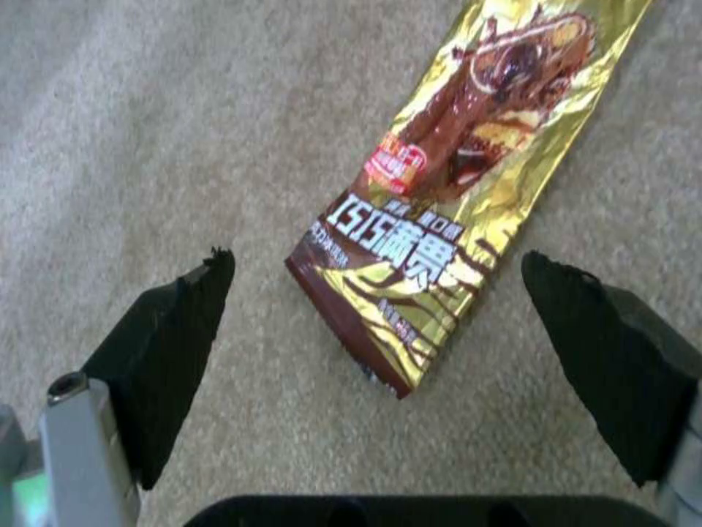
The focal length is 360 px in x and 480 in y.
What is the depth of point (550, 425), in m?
0.130
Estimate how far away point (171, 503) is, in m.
0.173
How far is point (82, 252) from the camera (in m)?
0.239
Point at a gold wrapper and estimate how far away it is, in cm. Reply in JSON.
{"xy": [461, 190], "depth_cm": 15.2}
